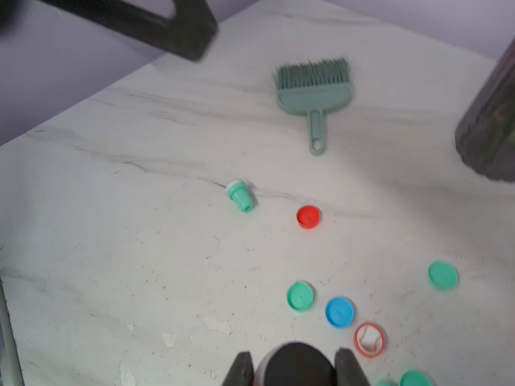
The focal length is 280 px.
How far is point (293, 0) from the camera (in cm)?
64.8
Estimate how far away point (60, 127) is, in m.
0.495
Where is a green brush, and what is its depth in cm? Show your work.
Position in the image: (314, 89)
Opposite edges: (286, 111), (346, 104)
Apparent size = √((346 - 286)² + (111 - 104)²) = 60 px
True size ≈ 9.1 cm
Distance = focal length · true size / apparent size = 280 · 9.1 / 60 = 42.5 cm
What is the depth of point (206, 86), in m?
0.504
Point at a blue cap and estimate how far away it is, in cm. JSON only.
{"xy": [339, 312], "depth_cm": 27.2}
